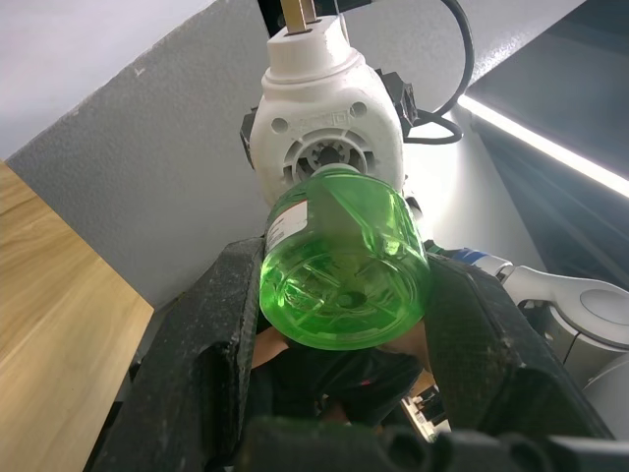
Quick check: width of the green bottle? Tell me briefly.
Close to 1.5 in.
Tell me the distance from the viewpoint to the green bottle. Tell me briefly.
Roughly 3.5 in.
